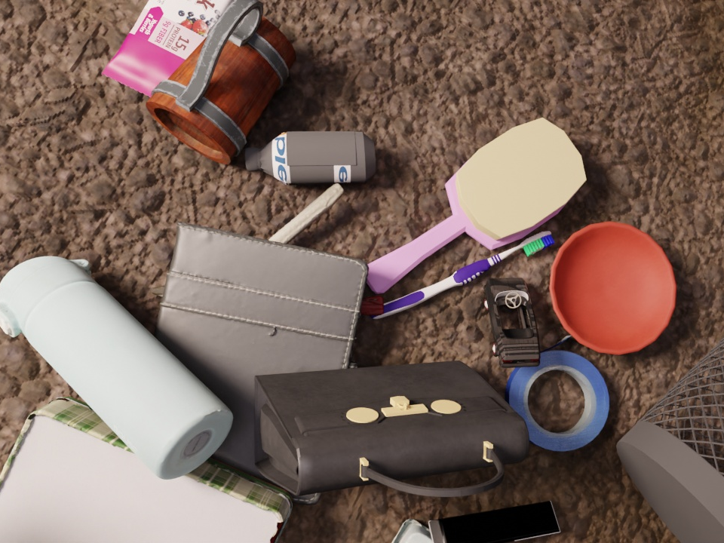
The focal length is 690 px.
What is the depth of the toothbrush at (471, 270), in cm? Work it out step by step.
Edge pixels: (362, 313), (554, 240)
Real span across the view ≈ 18.8 cm
Apparent span = √((554 − 362)² + (313 − 240)²) = 205 px
Depth = focal length × real span / apparent span = 690 × 18.8 / 205 = 63.3 cm
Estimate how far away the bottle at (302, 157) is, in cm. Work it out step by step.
Edge pixels: (245, 157), (375, 157)
Real span across the view ≈ 11.5 cm
Apparent span = 375 − 245 = 130 px
Depth = focal length × real span / apparent span = 690 × 11.5 / 130 = 61.0 cm
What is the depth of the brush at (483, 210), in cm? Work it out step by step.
Edge pixels: (367, 284), (573, 144)
Real span across the view ≈ 22.7 cm
Apparent span = √((573 − 367)² + (284 − 144)²) = 249 px
Depth = focal length × real span / apparent span = 690 × 22.7 / 249 = 62.9 cm
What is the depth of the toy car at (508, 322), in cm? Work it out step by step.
Edge pixels: (503, 278), (521, 367)
Real span across the view ≈ 8.0 cm
Apparent span = √((521 − 503)² + (367 − 278)²) = 91 px
Depth = focal length × real span / apparent span = 690 × 8.0 / 91 = 60.7 cm
